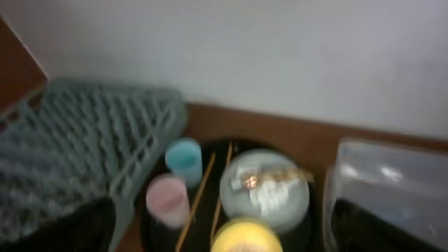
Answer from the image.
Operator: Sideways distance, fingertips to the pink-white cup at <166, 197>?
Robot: To line the gripper up with the pink-white cup at <166, 197>, it needs to move 10.9 centimeters left.
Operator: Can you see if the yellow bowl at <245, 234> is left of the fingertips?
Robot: Nope.
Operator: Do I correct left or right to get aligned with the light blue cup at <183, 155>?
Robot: To reach the light blue cup at <183, 155>, the hand has to go left.
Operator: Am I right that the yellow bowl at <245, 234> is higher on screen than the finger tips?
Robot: Nope.
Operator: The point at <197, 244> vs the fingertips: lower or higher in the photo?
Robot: In the photo, the point at <197, 244> appears lower than the fingertips.
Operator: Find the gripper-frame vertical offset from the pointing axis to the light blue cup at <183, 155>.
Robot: For the arm to point straight at the light blue cup at <183, 155>, its up/down shift in the end effector's frame is 20.1 centimeters down.
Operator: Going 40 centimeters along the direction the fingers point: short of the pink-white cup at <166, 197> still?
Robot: Nope.
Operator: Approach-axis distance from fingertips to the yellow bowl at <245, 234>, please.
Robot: Moving straight along its axis, the tool tip reaches the level of the yellow bowl at <245, 234> after 22.3 centimeters.
